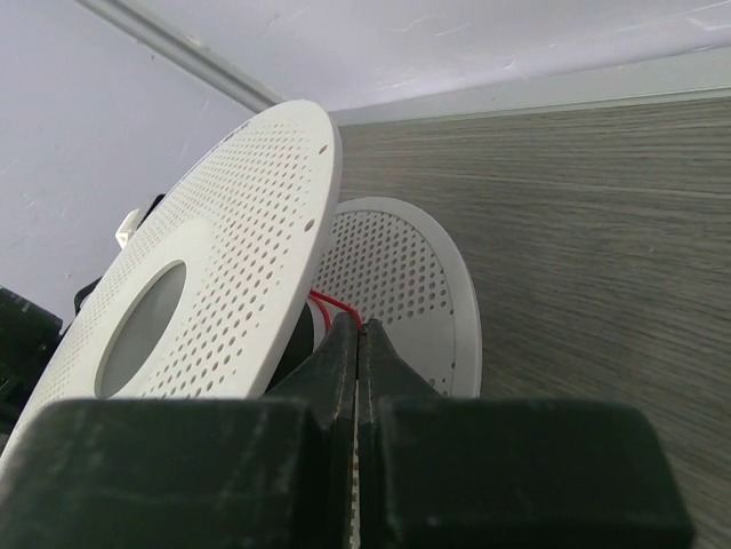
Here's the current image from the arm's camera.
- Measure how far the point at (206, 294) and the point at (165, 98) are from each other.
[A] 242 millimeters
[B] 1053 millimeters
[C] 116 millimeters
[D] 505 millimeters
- [D]
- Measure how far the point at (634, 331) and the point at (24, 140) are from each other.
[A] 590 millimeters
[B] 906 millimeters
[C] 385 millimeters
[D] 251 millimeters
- [A]
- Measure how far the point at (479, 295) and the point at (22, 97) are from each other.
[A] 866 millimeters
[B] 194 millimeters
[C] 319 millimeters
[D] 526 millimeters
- [D]
